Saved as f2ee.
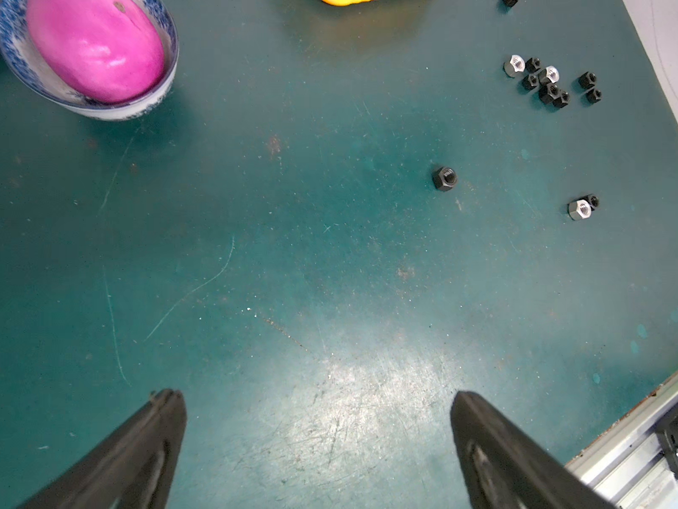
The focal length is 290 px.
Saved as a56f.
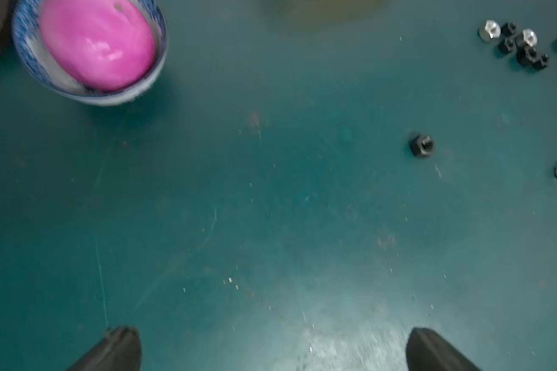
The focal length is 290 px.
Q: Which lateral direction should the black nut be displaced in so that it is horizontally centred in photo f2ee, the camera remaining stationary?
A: Left
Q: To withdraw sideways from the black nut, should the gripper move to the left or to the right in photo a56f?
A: Left
